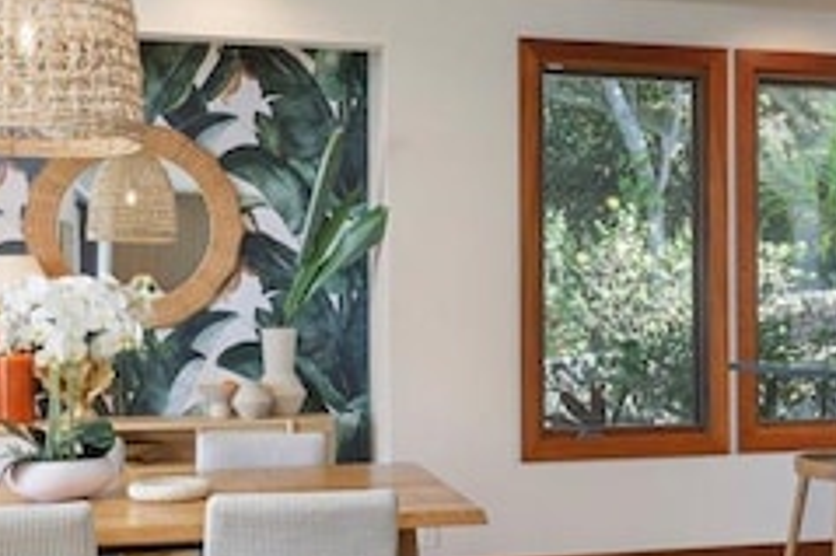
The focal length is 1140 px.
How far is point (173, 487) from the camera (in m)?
3.049
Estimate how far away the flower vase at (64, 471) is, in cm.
297.5
